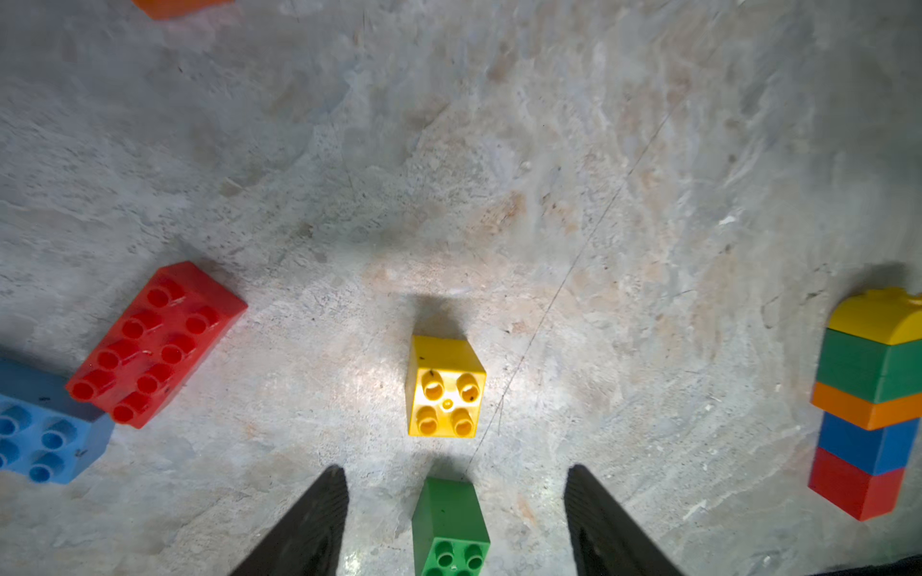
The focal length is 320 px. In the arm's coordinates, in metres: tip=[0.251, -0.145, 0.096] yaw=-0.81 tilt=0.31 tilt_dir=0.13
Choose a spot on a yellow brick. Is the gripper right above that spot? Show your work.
Yellow brick: at (446, 375)
Where the gripper would land: (435, 393)
Gap right in the image ~ 0.006 m
Gap up in the image ~ 0.006 m
Image right, in the arm's axes = (cos(yaw), sin(yaw)) = (cos(-0.81), sin(-0.81)) = (0.689, -0.724)
Image up, in the arm's axes = (-sin(yaw), cos(yaw)) = (0.724, 0.689)
Move = gap right * image right + gap up * image up = 0.006 * (0.689, -0.724) + 0.006 * (0.724, 0.689) = (0.008, 0.000) m
Goal = tip + move = (0.251, -0.145) + (0.008, 0.000) = (0.259, -0.145) m
Length of the move = sqrt(0.008**2 + 0.000**2) = 0.008 m
Lined up (within 0.02 m)? 0.008 < 0.02, so yes
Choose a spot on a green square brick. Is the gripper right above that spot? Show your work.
Green square brick: at (449, 529)
Where the gripper would land: (435, 393)
Gap right in the image ~ 0.008 m
Gap up in the image ~ -0.082 m
Image right, in the arm's axes = (cos(yaw), sin(yaw)) = (cos(-0.81), sin(-0.81)) = (0.689, -0.724)
Image up, in the arm's axes = (-sin(yaw), cos(yaw)) = (0.724, 0.689)
Move = gap right * image right + gap up * image up = 0.008 * (0.689, -0.724) + (-0.082) * (0.724, 0.689) = (-0.054, -0.062) m
Goal = tip + move = (0.251, -0.145) + (-0.054, -0.062) = (0.197, -0.207) m
Length of the move = sqrt((-0.054)**2 + (-0.062)**2) = 0.082 m
Lined up (within 0.02 m)? 0.082 >= 0.02, so no
